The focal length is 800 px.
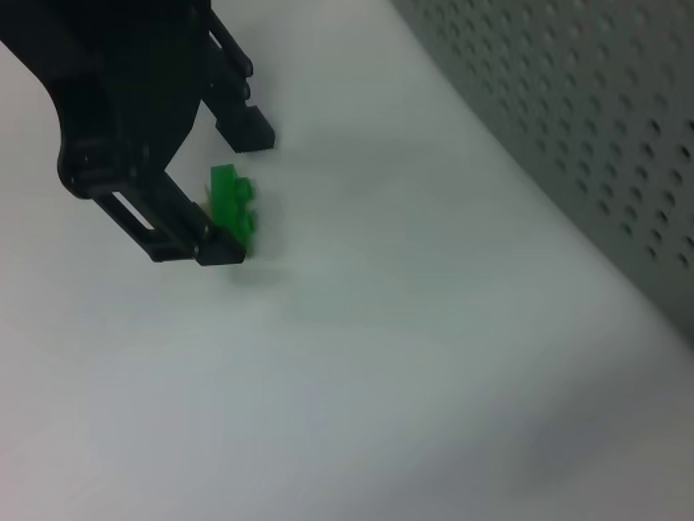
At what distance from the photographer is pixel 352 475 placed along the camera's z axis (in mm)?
269

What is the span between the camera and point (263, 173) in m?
0.334

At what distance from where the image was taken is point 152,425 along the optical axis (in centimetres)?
29.2

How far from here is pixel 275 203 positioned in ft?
1.070

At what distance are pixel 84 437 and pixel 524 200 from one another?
0.606 ft

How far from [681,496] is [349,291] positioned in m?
0.129

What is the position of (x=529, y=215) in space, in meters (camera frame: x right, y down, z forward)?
(0.067, -0.017, 0.300)

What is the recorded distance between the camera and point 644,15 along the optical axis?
180 mm

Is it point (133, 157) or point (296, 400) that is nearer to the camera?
point (133, 157)

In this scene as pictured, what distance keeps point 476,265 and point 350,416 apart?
7.2cm

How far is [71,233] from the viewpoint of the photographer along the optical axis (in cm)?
34.0

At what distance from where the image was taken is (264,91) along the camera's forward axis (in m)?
0.354

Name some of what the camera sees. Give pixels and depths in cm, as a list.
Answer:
- green block (231,207): 31.1 cm

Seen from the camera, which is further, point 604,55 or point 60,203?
point 60,203

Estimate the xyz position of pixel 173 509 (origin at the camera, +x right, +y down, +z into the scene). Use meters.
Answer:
(-0.060, 0.086, 0.275)

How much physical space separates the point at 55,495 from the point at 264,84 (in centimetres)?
18.8

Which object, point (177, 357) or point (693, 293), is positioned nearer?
point (693, 293)

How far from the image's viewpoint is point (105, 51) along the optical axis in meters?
0.210
